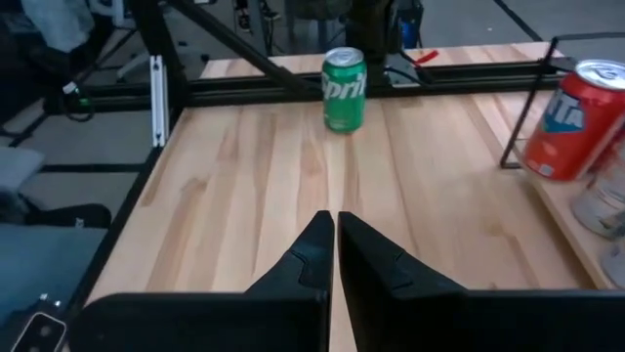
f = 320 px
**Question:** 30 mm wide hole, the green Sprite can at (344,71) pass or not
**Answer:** No.

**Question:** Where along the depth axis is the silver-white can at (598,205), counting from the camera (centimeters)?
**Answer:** About 30 cm.

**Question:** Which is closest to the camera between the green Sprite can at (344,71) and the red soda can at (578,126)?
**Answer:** The red soda can.

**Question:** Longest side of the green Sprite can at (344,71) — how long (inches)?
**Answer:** About 5 in.

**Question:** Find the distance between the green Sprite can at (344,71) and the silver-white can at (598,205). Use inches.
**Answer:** About 13 in.

